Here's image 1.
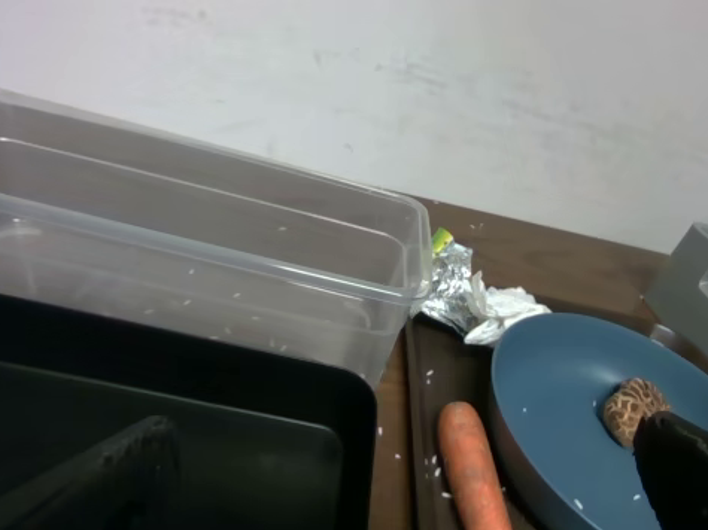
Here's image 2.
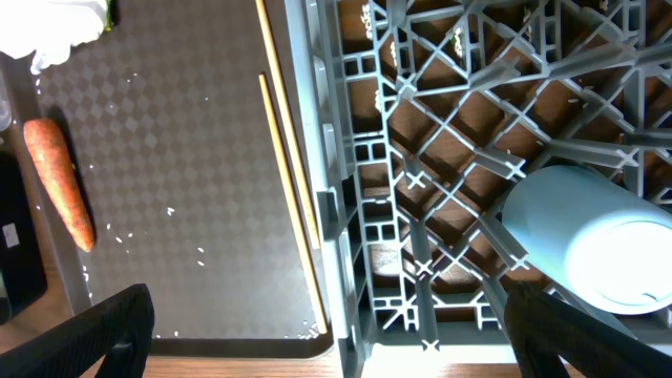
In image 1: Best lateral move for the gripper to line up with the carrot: right.
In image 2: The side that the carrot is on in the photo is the left.
